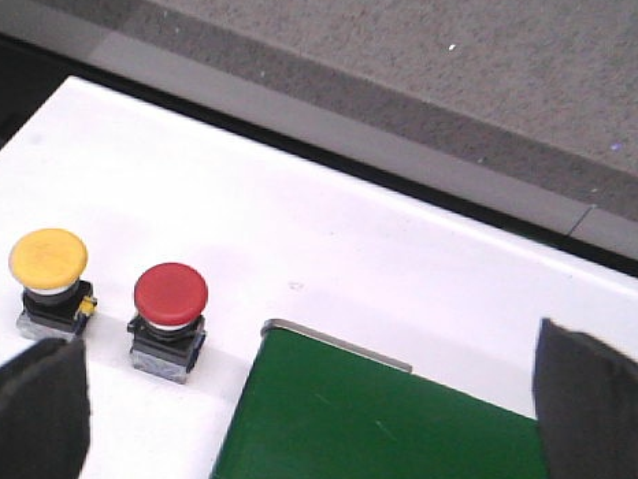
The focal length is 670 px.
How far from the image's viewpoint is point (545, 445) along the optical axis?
0.353 ft

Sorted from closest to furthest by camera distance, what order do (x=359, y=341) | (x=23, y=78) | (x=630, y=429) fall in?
(x=630, y=429)
(x=359, y=341)
(x=23, y=78)

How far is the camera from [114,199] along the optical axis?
0.471 meters

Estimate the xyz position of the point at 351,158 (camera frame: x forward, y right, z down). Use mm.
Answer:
(531, 26, -65)

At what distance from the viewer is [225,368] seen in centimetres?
41.1

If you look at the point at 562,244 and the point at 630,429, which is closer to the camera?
the point at 630,429

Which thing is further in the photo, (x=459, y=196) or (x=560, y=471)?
(x=459, y=196)

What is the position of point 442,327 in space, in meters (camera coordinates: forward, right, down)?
(0.458, 0.084, 0.060)

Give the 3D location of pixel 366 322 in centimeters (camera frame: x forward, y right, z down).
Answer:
(44.8, 3.1, 5.5)

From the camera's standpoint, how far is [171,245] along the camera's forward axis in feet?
1.500

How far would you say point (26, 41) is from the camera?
0.541 metres

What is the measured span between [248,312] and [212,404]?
0.216ft

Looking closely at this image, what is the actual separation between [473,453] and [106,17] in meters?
0.386

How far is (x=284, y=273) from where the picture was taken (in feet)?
1.510

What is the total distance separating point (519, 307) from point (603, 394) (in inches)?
15.88

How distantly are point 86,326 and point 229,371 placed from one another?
0.298 feet

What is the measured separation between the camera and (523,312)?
0.480 m

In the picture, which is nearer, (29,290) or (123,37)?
(29,290)

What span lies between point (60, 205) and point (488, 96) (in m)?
0.304

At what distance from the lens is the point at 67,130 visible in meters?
0.500

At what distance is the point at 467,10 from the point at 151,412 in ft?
1.248

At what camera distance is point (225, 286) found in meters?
0.445

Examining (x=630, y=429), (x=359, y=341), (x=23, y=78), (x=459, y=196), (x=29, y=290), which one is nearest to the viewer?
(x=630, y=429)
